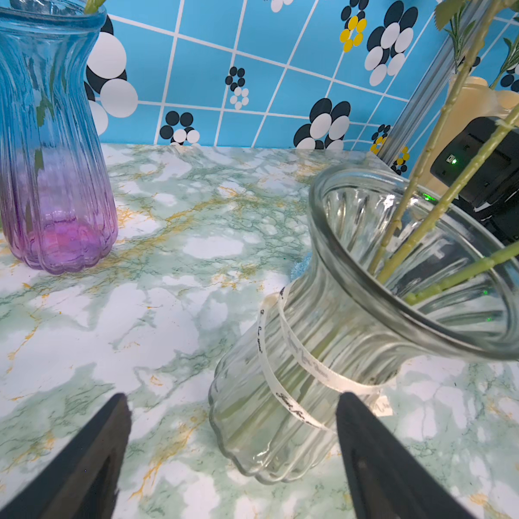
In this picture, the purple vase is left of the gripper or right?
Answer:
left
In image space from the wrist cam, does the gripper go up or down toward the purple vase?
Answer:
up
